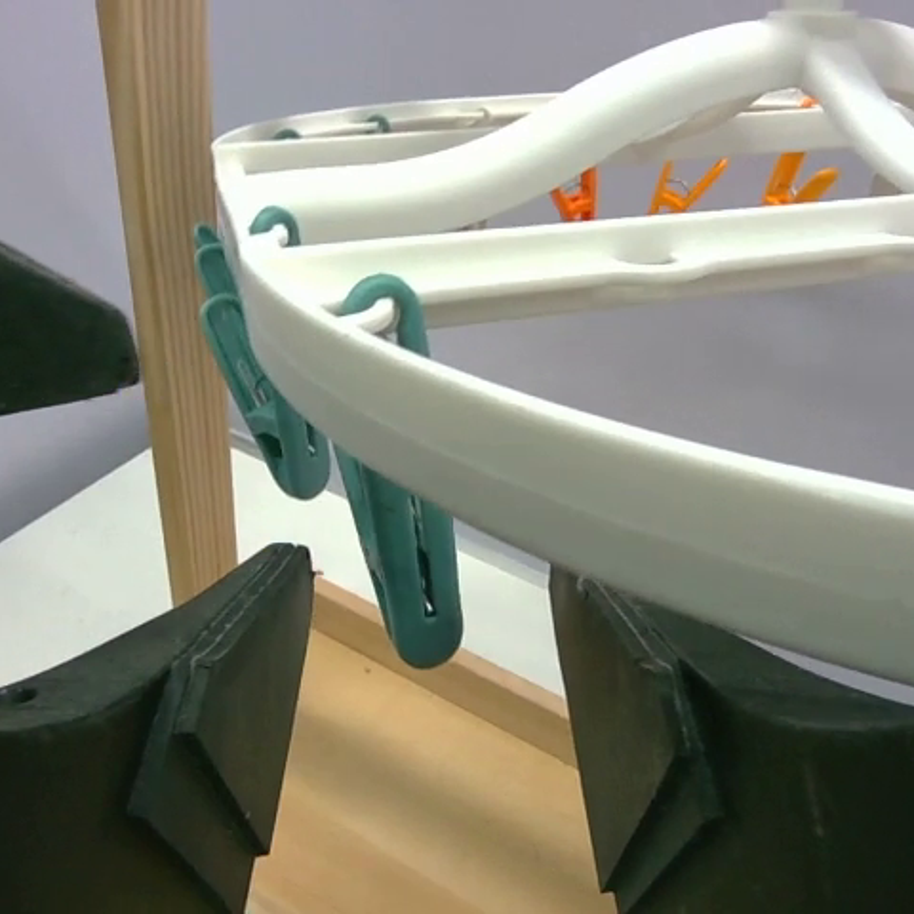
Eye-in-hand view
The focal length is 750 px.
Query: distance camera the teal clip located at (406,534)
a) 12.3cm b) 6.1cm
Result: a)
